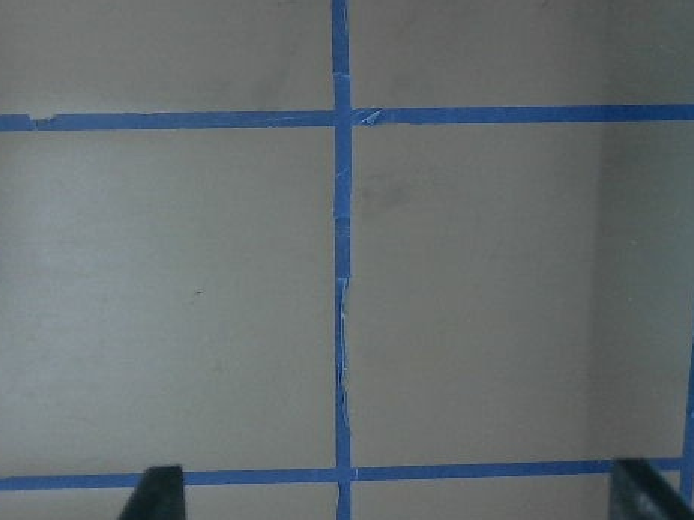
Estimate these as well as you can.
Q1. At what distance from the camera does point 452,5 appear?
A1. Somewhere near 414mm.

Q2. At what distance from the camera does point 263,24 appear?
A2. Somewhere near 413mm.

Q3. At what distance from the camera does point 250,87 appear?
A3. Somewhere near 421mm.

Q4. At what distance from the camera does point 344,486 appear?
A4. Somewhere near 486mm.

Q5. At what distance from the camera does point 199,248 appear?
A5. Somewhere near 444mm.

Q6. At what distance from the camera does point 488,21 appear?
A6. Somewhere near 417mm.

